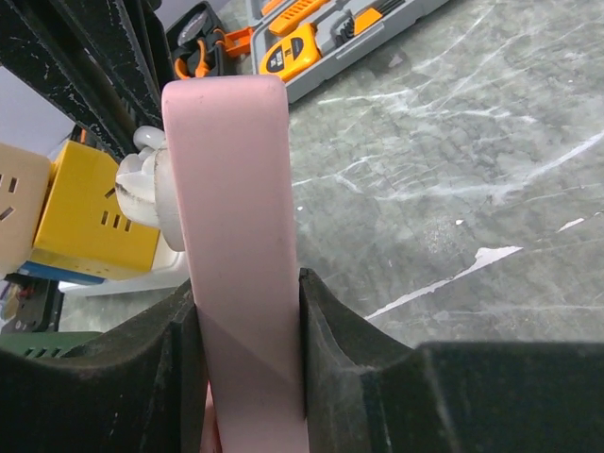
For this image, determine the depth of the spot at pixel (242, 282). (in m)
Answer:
0.10m.
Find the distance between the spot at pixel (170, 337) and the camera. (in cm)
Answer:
8cm.
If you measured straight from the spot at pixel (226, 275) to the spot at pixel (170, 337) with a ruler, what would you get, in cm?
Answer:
2cm.
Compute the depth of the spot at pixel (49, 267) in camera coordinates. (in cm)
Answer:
21cm.
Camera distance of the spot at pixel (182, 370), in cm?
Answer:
9cm.
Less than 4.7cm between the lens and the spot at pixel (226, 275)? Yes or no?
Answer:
No.
